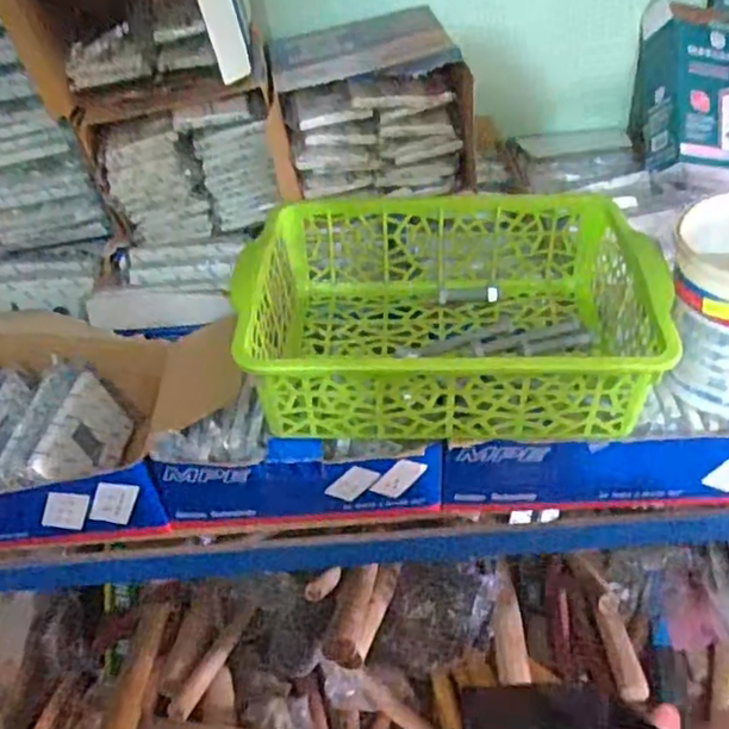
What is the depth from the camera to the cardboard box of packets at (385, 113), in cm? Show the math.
Edges: (273, 101), (474, 99)
Actual size across the line of sight: about 20.1 cm
Apparent size = sqrt((474 - 273)^2 + (101 - 99)^2) = 201 px
Focal length: about 730 px
Depth = focal length * actual size / apparent size = 730 * 20.1 / 201 = 73.0 cm
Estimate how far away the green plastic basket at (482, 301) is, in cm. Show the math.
Edges: (233, 338), (680, 338)
Actual size across the line of sight: about 35.0 cm
Apparent size = 680 - 233 = 447 px
Depth = focal length * actual size / apparent size = 730 * 35.0 / 447 = 57.2 cm
